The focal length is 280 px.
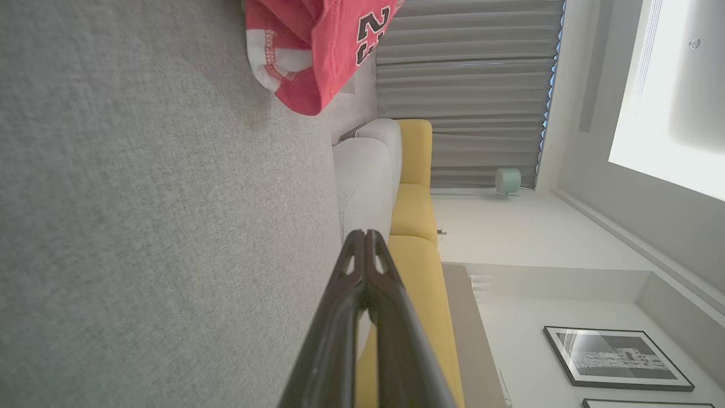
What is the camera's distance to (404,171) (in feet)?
9.337

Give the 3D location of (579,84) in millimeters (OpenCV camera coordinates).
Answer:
(2428, -1481, 3008)

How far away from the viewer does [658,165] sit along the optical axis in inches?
83.96

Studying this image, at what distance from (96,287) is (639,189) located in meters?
3.277

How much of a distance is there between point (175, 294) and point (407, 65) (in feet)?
12.117

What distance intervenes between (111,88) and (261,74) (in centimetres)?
10.6

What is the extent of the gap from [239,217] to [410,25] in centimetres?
371.1

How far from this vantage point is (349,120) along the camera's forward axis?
201.8cm

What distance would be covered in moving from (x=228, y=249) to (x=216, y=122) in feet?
0.239

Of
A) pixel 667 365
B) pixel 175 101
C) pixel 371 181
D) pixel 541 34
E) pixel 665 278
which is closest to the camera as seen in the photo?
pixel 175 101

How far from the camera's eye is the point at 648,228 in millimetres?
2163

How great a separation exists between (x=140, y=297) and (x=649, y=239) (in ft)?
10.395

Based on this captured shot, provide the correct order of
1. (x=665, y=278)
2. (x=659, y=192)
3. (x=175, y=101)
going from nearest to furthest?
(x=175, y=101), (x=665, y=278), (x=659, y=192)

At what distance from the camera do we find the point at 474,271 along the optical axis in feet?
6.619

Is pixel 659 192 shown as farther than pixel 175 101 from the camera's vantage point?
Yes

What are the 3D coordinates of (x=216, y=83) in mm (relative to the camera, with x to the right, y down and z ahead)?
(-81, -74, 151)

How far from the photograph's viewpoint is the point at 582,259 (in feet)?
6.545

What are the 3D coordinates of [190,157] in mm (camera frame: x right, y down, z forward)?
(-86, -29, 137)

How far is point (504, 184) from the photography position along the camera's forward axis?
3.101 m

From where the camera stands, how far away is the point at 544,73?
10.145ft

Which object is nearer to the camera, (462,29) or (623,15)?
(623,15)

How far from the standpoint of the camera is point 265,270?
7.98 inches

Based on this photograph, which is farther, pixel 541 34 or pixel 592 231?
pixel 541 34
